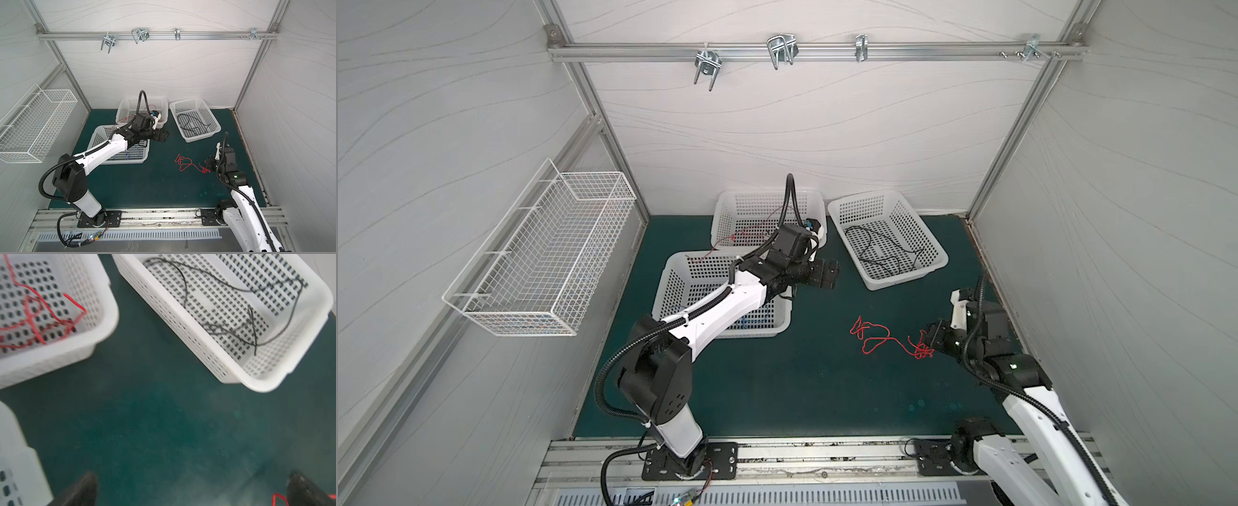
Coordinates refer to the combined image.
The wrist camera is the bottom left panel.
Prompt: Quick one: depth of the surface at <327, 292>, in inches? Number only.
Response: 11.6

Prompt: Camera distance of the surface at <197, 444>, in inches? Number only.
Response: 11.4

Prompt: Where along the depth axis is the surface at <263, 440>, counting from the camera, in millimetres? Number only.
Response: 307

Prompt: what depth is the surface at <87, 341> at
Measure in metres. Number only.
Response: 0.200

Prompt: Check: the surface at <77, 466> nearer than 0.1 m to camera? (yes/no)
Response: No.

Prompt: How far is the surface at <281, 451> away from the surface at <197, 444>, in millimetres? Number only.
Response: 147

